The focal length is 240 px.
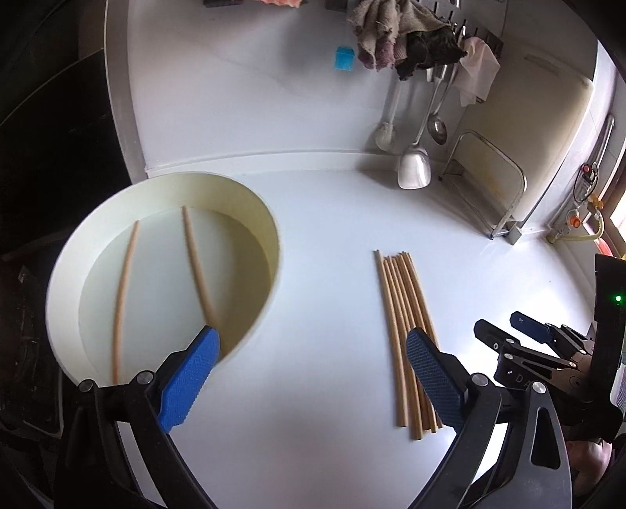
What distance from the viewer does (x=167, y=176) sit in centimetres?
27.4

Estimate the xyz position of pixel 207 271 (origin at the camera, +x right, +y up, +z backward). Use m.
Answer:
(-0.121, -0.011, -0.256)

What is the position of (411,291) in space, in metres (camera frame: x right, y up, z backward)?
(0.130, -0.038, -0.298)

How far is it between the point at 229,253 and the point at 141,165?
27.2 centimetres

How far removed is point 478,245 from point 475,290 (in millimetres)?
126

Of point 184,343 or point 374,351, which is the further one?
point 374,351

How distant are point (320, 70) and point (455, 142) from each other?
0.373 m

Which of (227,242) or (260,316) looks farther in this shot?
(227,242)

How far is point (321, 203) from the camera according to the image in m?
0.398

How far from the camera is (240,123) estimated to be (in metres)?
0.360

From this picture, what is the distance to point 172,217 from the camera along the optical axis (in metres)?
0.299

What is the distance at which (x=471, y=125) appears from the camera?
40.8cm

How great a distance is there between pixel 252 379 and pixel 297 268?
14.8cm

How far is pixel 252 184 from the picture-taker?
411 millimetres

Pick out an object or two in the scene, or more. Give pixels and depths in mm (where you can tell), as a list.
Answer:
- white tub [269, 234]: 256 mm
- round white basin [62, 274]

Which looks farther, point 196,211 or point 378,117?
point 378,117

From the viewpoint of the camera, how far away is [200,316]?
0.220 metres

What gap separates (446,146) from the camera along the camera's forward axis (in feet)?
1.605
